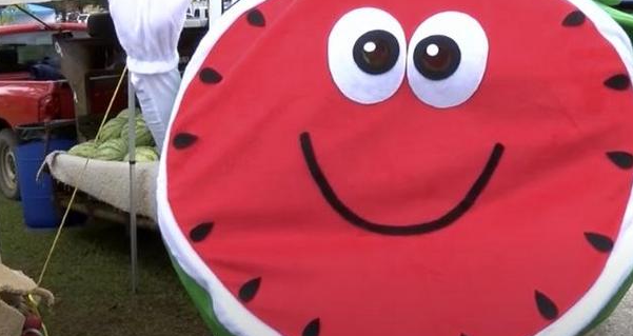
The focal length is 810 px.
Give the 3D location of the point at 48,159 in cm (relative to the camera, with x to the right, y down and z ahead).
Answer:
(-201, -7, 624)

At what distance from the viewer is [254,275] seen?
1.74 meters

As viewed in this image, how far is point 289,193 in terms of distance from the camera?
1.74m

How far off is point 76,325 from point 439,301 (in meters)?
3.97

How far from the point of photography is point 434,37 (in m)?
1.70

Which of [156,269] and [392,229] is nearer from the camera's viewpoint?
[392,229]

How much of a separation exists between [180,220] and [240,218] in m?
0.14

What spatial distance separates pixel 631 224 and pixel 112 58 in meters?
6.68

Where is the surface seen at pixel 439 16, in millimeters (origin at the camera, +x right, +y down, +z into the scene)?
(265, -326, 1727)

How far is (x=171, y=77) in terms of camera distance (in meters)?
2.00

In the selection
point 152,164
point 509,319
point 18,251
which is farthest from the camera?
point 18,251

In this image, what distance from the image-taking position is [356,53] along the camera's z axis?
1719 mm

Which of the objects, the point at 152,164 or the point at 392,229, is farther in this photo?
the point at 152,164

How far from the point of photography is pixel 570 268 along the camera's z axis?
162 cm

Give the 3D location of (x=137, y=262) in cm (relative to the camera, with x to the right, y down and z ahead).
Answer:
(-138, 73, 637)

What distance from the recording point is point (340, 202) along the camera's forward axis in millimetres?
1723

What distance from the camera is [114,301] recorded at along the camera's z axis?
5.55 metres

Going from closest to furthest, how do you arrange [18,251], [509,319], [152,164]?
[509,319]
[152,164]
[18,251]

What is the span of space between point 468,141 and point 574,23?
349 mm

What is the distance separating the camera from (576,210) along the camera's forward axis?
1.65m

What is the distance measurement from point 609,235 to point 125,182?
4.46 metres

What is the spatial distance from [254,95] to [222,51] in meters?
0.16

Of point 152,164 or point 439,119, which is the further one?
point 152,164
